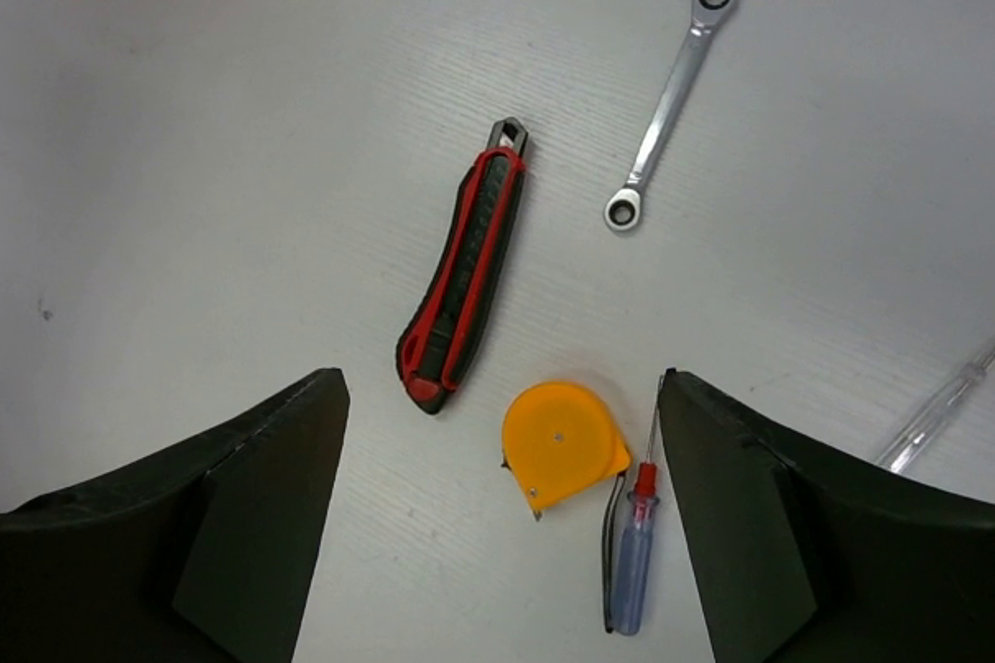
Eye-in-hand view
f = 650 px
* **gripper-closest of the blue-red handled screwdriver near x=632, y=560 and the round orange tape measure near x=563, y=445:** The round orange tape measure.
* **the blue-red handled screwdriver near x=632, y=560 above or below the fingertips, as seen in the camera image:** Below.
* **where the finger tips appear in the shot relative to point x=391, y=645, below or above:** Above.
